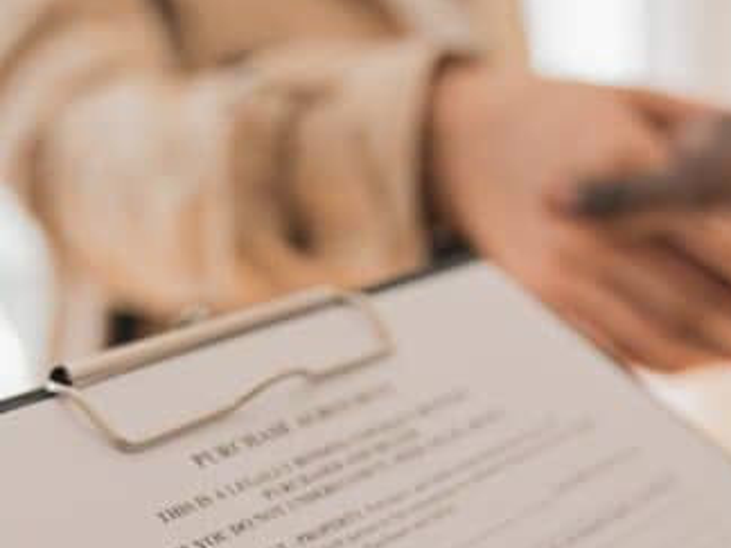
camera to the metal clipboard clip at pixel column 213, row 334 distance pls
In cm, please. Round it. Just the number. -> 62
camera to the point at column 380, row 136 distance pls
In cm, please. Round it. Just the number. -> 87
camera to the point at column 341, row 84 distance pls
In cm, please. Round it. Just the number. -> 90
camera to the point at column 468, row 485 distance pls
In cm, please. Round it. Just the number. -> 60
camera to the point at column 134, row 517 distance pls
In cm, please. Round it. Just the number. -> 56
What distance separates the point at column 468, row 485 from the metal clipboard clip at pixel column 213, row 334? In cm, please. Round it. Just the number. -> 10
